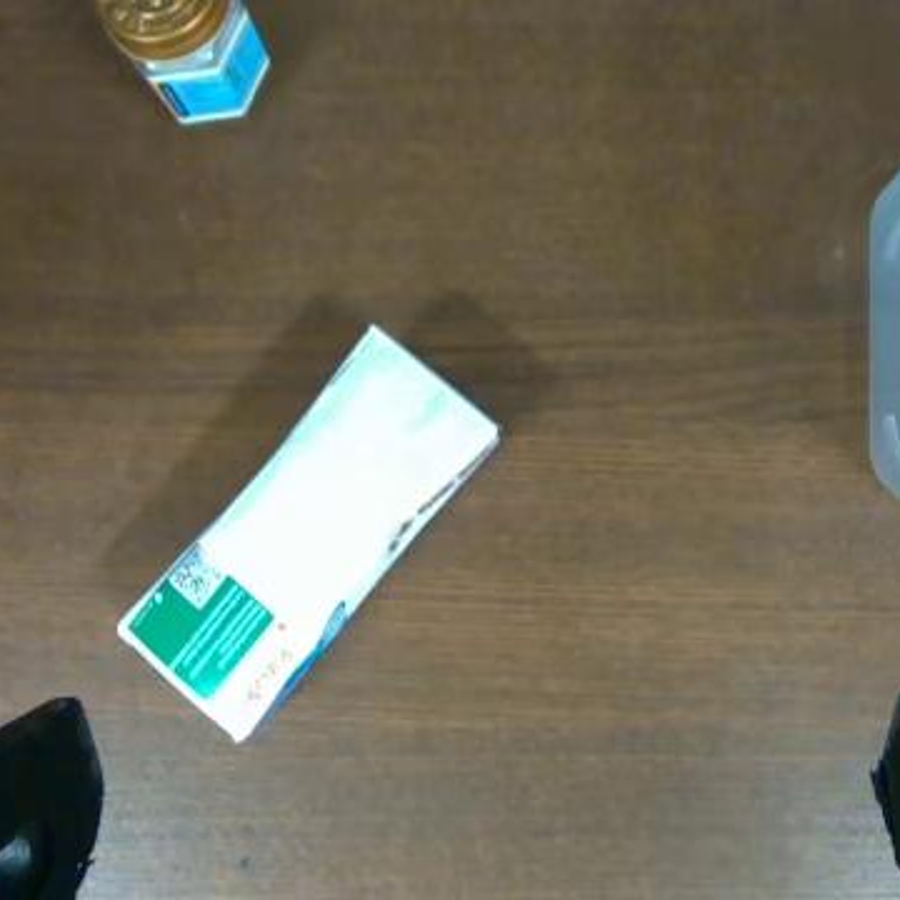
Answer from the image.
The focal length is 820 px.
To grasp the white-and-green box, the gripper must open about 4.6 cm.
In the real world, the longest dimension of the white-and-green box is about 11.7 cm.
